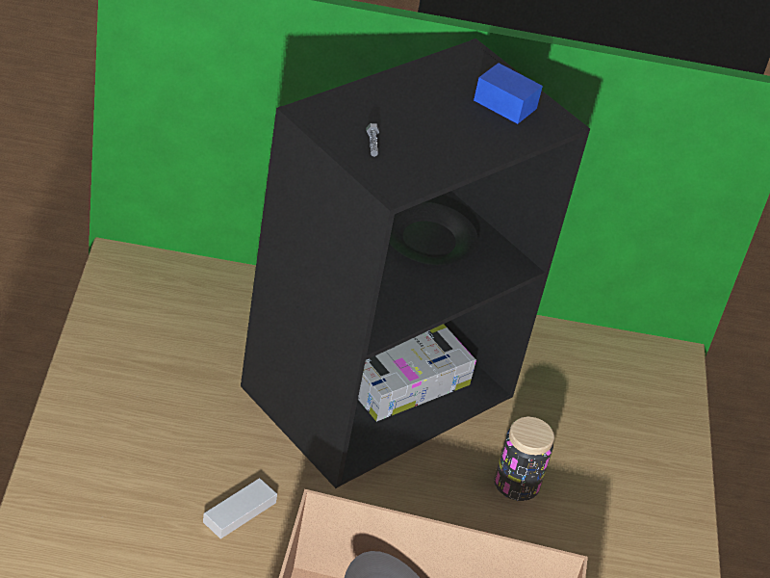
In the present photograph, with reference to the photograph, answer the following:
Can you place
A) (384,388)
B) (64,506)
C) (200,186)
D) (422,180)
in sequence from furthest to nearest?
1. (200,186)
2. (384,388)
3. (64,506)
4. (422,180)

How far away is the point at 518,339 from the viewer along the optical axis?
8.671 feet

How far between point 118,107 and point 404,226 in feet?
1.684

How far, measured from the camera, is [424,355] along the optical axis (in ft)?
8.742

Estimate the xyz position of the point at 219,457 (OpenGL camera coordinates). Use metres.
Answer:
(-0.252, -0.257, -2.534)

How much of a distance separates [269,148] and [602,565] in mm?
850

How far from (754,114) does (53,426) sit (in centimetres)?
118.0

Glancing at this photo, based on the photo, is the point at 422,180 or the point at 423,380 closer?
the point at 422,180

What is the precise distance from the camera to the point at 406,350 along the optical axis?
2.668 m

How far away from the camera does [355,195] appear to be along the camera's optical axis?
220.4 cm

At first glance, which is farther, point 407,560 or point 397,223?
point 397,223

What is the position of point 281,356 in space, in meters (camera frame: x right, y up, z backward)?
(-0.157, -0.103, -2.512)

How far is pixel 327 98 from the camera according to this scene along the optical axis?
7.599ft

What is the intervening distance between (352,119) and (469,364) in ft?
1.816

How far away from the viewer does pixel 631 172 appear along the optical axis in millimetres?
2661

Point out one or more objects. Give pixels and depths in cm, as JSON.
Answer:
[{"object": "bolt", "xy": [372, 135], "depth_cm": 224.8}, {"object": "jar", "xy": [524, 459], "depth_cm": 248.9}]

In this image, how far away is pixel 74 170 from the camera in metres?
4.326

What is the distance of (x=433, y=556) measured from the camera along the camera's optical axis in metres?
2.325
